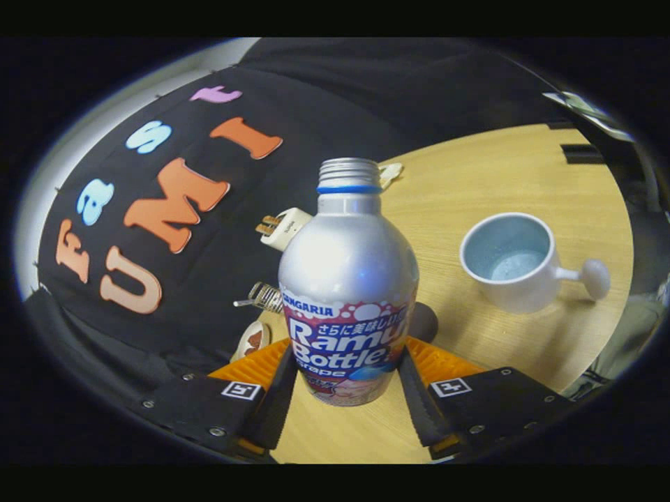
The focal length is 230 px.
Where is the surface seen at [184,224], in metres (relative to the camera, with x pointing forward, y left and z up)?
(0.551, 0.430, 0.091)

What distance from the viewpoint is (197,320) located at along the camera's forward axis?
0.624m

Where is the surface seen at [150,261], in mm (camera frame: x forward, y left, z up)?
(521, 554, -27)

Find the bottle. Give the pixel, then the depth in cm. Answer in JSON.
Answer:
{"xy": [347, 279], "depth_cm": 8.3}

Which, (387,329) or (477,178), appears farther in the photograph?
(477,178)

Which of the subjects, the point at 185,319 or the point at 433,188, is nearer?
the point at 433,188

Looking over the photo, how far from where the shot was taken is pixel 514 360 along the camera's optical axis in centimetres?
12.3

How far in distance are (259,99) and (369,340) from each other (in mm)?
789

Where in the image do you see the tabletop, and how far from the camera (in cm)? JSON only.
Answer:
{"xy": [514, 174], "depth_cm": 21.8}

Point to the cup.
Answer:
[514,261]

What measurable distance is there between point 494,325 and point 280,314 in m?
0.470

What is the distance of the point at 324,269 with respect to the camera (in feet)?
0.277

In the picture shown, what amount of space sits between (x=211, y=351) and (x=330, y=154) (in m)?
0.880

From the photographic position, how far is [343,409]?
0.224m

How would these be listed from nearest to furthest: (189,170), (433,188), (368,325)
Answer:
1. (368,325)
2. (433,188)
3. (189,170)

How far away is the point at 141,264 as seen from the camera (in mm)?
509

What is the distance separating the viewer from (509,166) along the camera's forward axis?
0.227 meters

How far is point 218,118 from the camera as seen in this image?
0.506 metres

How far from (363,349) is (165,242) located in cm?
67.7

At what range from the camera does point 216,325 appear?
656mm
